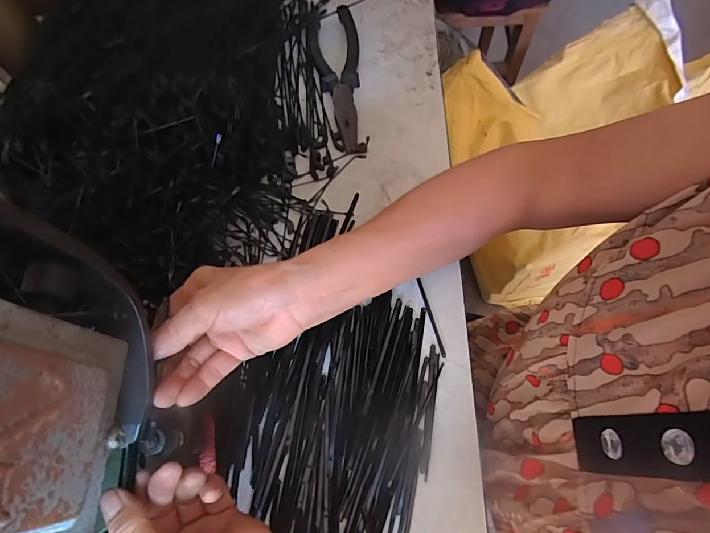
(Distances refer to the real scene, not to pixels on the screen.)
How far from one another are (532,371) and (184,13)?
0.483 m

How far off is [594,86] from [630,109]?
89 mm

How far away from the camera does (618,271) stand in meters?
0.225

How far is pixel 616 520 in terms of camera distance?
18.3 centimetres

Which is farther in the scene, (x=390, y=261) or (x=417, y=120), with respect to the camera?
(x=417, y=120)

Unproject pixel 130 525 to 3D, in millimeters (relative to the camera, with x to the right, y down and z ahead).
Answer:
(-124, 144, 214)

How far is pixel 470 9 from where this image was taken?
889 mm

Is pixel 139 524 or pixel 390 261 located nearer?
pixel 139 524

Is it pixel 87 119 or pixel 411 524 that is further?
pixel 87 119

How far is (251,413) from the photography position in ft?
1.047

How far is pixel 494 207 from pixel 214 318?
0.210 m

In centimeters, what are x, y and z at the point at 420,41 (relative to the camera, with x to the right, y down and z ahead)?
(7.4, -24.6, 46.3)

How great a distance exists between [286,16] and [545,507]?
21.34 inches

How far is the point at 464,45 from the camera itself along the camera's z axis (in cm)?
78.6

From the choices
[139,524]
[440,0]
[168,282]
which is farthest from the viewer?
[440,0]

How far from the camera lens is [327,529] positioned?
0.918 feet

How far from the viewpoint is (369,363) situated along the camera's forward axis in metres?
0.325

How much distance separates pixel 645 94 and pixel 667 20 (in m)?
0.128

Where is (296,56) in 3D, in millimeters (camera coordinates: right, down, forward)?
(-64, -229, 466)

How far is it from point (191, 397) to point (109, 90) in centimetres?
29.8

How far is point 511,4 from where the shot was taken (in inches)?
34.47

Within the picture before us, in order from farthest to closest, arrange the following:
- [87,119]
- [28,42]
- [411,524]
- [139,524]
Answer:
1. [28,42]
2. [87,119]
3. [411,524]
4. [139,524]

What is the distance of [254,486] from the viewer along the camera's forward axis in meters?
0.295
